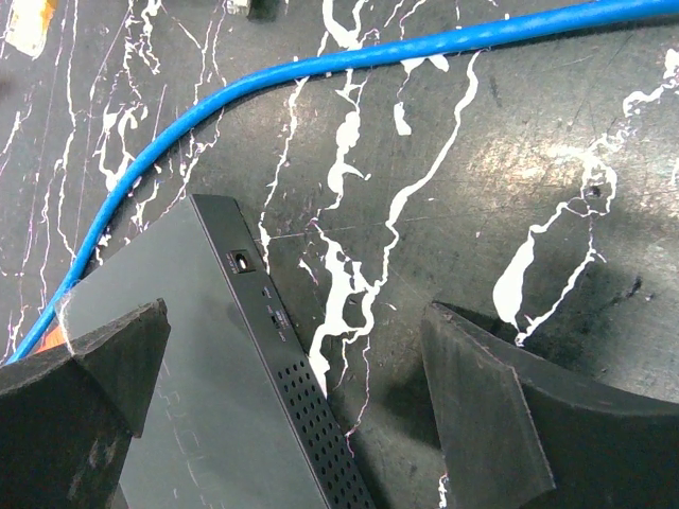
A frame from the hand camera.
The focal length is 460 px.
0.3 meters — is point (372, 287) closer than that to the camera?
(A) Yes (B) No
A

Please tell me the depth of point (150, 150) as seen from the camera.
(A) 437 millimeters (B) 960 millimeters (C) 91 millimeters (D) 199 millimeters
D

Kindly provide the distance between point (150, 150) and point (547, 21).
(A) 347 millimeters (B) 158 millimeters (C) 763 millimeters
B

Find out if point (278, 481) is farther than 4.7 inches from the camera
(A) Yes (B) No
A

